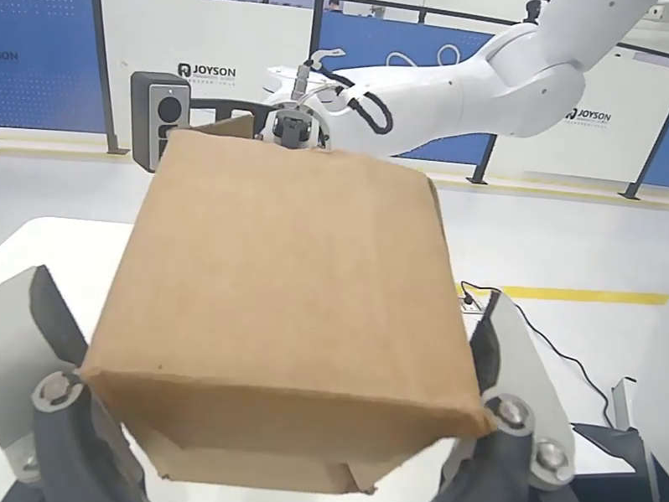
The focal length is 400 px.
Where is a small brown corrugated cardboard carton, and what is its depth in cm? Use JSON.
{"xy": [281, 335], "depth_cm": 8.2}
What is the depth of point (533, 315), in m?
1.712
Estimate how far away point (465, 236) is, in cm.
233.3
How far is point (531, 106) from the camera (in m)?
0.427
